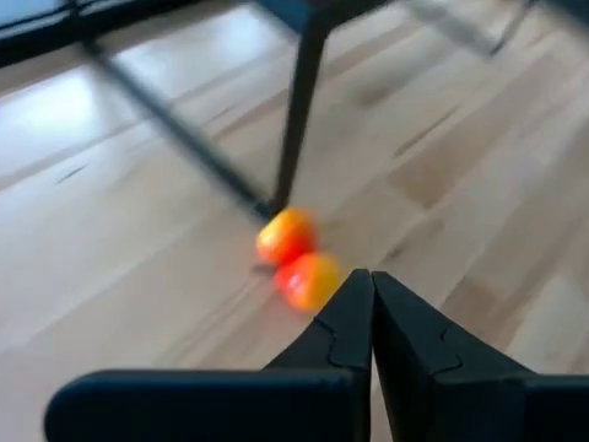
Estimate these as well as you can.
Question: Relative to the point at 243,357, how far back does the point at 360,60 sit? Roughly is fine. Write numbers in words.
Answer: one hundred forty-two millimetres

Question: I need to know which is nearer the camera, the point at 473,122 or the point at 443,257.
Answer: the point at 443,257

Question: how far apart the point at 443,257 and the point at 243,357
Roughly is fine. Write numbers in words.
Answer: one hundred thirty-seven millimetres

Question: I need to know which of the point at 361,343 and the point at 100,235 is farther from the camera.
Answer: the point at 100,235

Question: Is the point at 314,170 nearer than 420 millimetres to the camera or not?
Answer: yes

